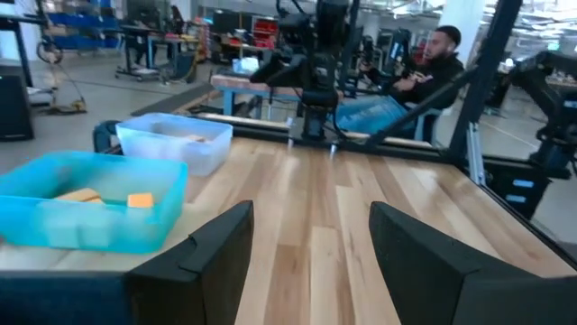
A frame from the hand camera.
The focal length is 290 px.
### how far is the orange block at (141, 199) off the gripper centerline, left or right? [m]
left: 0.204

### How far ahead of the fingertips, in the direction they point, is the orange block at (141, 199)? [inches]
9.4

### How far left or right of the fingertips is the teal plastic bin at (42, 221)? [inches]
left: 10.6

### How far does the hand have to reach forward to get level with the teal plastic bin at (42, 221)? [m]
0.166

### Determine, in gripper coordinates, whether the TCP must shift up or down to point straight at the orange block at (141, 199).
down

